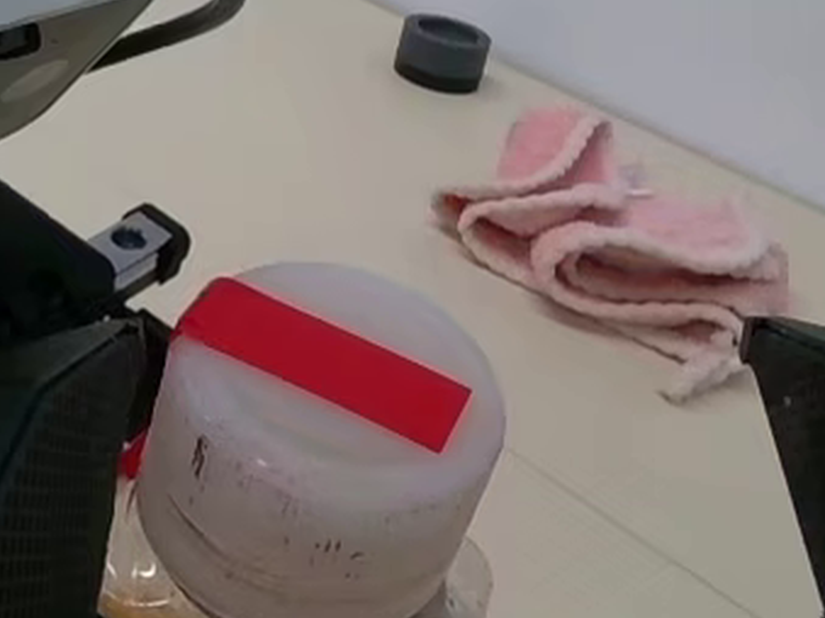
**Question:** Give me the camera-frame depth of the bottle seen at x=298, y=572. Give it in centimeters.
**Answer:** 10.5

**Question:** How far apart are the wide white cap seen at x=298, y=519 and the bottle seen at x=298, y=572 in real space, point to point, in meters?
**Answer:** 0.008

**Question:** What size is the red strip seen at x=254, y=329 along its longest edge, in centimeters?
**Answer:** 3.3

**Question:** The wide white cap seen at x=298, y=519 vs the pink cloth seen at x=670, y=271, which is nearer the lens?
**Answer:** wide white cap

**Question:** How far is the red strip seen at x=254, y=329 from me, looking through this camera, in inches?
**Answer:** 4.3

